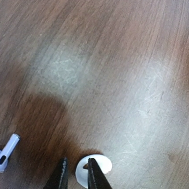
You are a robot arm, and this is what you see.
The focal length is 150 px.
Q1. Where do I need to move, side to side and up and down, to be pointing at the stemmed earbud @ x=2, y=156? [cm]
A1. Left by 5.1 cm, up by 1.0 cm.

Q2. Is the round white earbud @ x=105, y=165 within 3.3 cm of the gripper's line of approach?
A2. Yes.

Q3. Tell me how far into the scene the stemmed earbud @ x=2, y=156 sits, measured from the camera. [cm]
A3. 8.4 cm.

